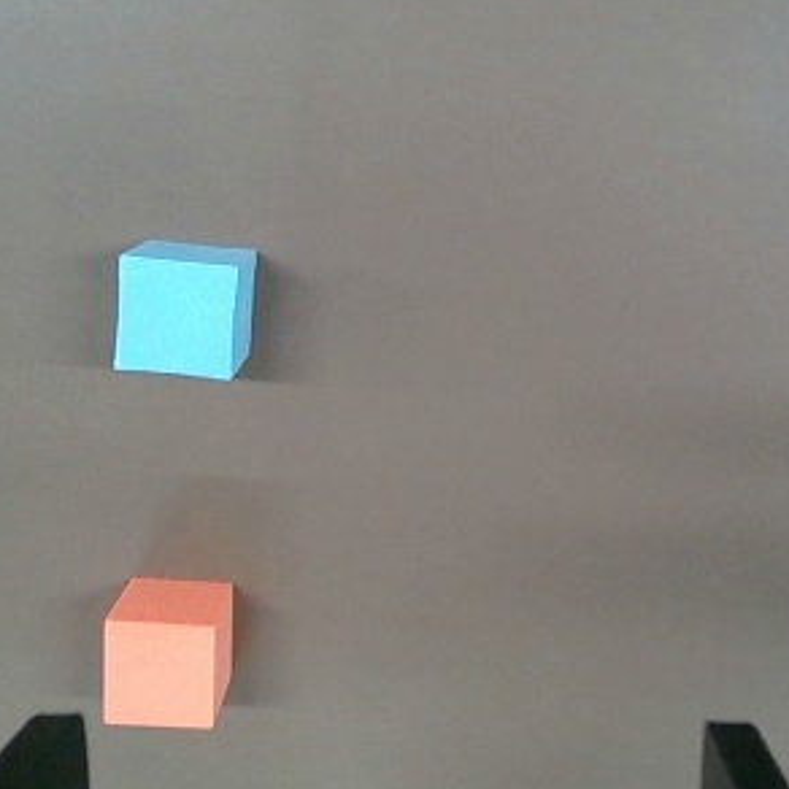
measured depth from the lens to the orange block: 57.1 centimetres
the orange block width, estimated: 6.7 centimetres
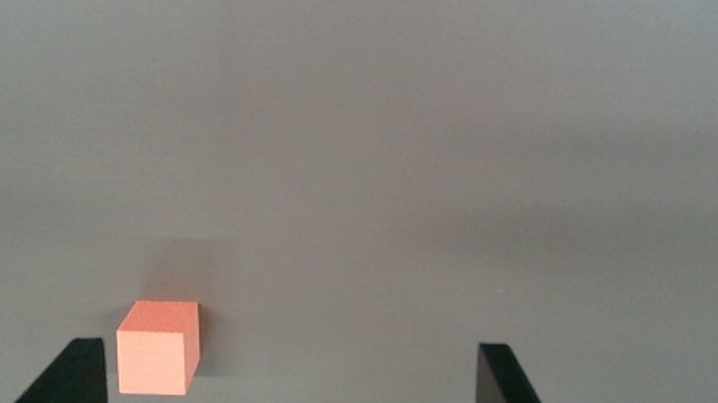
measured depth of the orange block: 56.0 centimetres
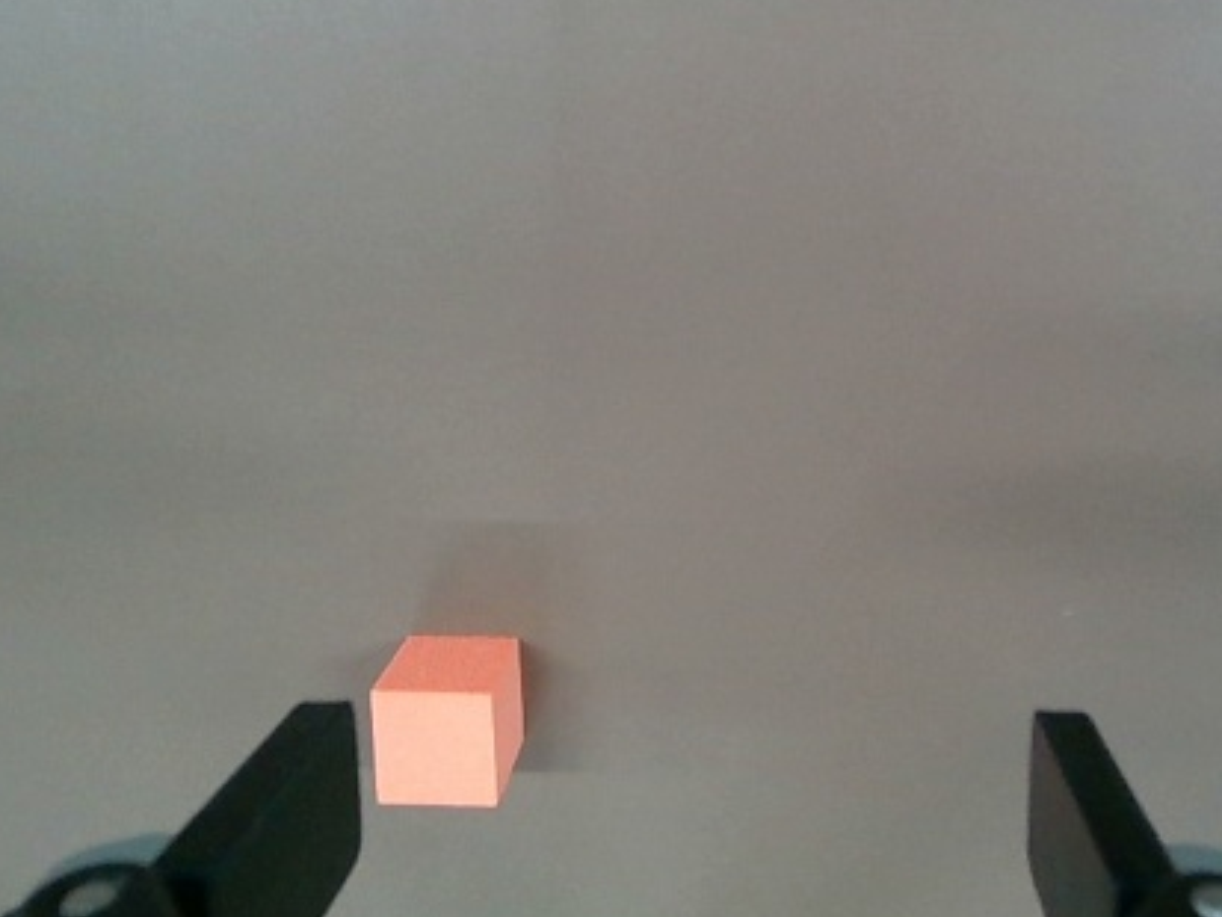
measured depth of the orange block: 56.0 centimetres
